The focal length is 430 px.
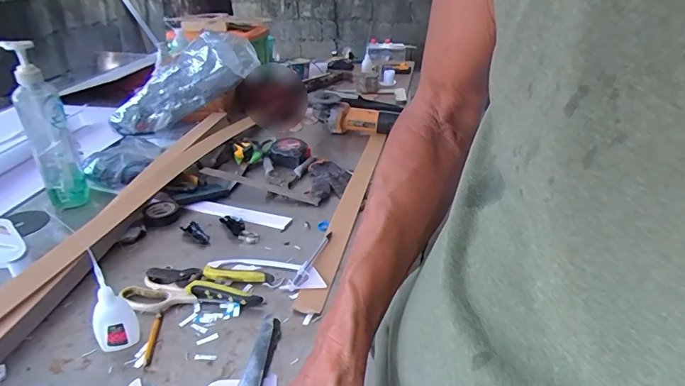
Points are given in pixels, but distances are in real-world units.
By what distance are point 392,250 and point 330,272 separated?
0.277 meters

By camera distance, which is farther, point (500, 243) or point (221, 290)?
point (221, 290)

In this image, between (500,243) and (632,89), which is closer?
(632,89)

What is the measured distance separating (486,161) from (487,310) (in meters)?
0.107

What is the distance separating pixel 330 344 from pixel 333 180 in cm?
56.1

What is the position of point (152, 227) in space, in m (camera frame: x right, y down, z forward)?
(-0.319, 0.058, 0.726)

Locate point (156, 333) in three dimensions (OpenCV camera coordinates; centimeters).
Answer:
(-22.4, 17.0, 52.0)

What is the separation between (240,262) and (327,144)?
52.8cm

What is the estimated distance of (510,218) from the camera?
0.820 ft

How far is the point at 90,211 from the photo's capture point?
2.586 ft

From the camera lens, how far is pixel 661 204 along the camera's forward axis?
0.163 metres

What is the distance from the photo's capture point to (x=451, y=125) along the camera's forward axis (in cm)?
39.5

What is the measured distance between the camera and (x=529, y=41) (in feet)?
0.700

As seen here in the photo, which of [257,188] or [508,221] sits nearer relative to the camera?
[508,221]

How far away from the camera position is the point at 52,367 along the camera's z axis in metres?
0.480

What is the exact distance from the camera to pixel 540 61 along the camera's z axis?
0.673 feet

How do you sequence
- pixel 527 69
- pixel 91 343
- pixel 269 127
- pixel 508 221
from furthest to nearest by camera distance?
pixel 269 127
pixel 91 343
pixel 508 221
pixel 527 69

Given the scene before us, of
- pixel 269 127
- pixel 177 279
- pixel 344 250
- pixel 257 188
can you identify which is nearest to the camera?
pixel 177 279

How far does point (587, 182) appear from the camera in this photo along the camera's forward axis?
0.182 m

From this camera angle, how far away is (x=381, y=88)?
1.451 meters

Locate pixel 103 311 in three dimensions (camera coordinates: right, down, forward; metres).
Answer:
(-0.265, 0.131, 0.479)

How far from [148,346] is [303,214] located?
0.339 metres

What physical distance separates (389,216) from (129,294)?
0.406 m
